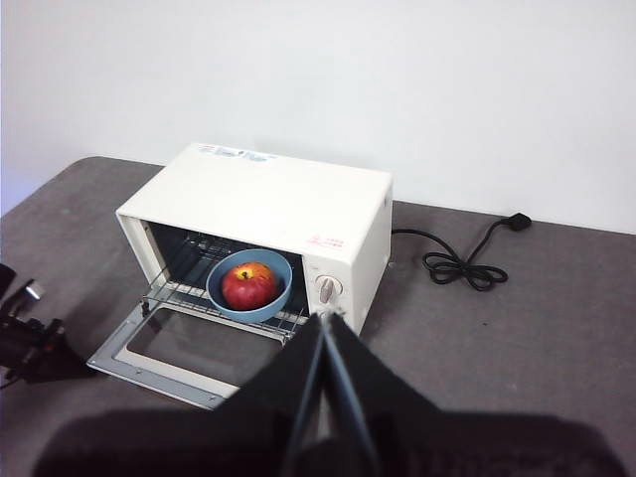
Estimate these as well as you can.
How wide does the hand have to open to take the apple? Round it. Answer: about 7 cm
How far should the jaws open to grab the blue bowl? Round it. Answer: about 12 cm
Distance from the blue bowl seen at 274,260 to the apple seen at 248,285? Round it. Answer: about 5 cm
